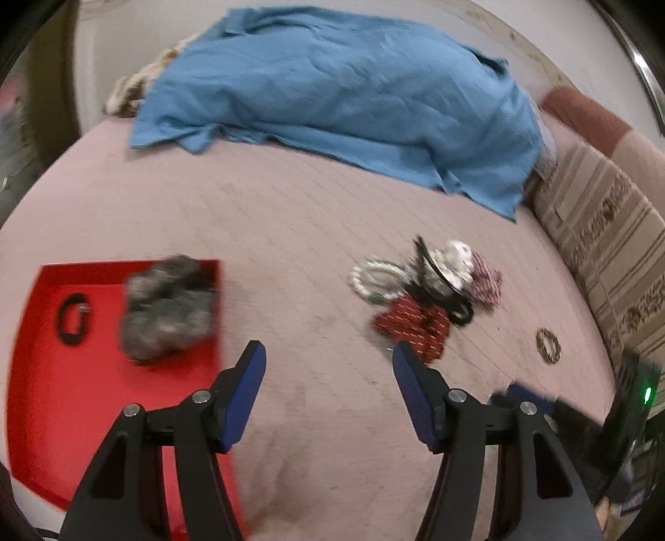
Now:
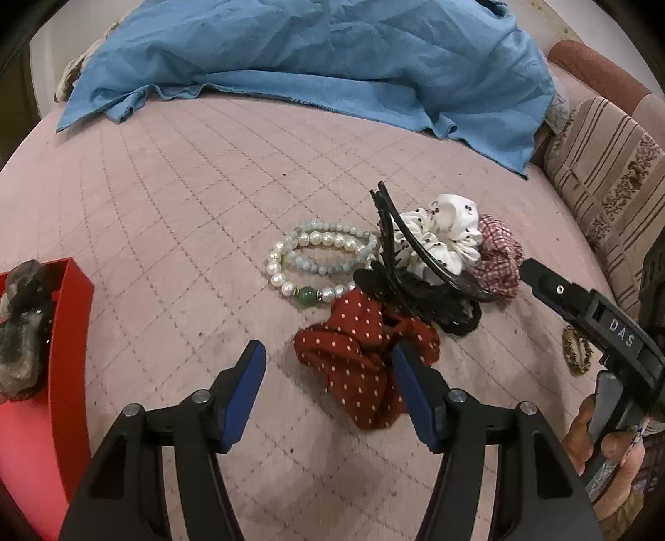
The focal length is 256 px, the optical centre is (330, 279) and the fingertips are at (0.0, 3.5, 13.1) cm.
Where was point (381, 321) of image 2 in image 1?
[420, 313]
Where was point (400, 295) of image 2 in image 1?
[429, 297]
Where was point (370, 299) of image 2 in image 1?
[413, 300]
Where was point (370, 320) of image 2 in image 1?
[414, 313]
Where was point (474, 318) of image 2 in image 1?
[468, 315]
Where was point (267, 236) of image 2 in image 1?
[346, 262]
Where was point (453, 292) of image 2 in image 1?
[456, 298]
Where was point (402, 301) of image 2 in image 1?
[431, 301]
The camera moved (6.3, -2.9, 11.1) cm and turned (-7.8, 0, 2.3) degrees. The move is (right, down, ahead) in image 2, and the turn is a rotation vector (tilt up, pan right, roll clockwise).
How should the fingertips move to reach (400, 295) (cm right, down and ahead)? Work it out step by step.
In image 1: (429, 297)
Lens distortion: small
Corrected for the turn = (429, 297) rotated by (7.8, 0, -2.3) degrees = (429, 258)
Disparity in y = 258 - 295 = -37 px
Pixels from centre = 258 - 279 = -21 px
Depth = (focal length × move down - pixels from centre × move ahead) / disparity = (256 × (-2.9) - (-21) × 11.1) / (-37) = (-742.4 - (-233.1)) / (-37) = -509.3 / (-37) = 13.8 cm
Right of the camera = (x - centre x) × depth / focal length = (400 - 330) × 13.8 / 256 = 3.8 cm
Down from the camera = (y - centre y) × depth / focal length = (295 - 279) × 13.8 / 256 = 0.9 cm
Offset = (right, down, depth) - fingertips = (3.8, 0.9, 13.8) - (0.0, 3.5, 13.1) = (3.8, -2.6, 0.7) cm
Between the fingers? no
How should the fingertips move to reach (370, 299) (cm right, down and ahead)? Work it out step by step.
In image 1: (413, 300)
Lens distortion: too large to triangulate
Depth by eye ≈ 14.1 cm
Right of the camera = (x - centre x) × depth / focal length = (370 - 330) × 14.1 / 256 = 2.2 cm
Down from the camera = (y - centre y) × depth / focal length = (299 - 279) × 14.1 / 256 = 1.1 cm
Offset = (right, down, depth) - fingertips = (2.2, 1.1, 14.1) - (0.0, 3.5, 13.1) = (2.2, -2.4, 1.0) cm
Between the fingers? no
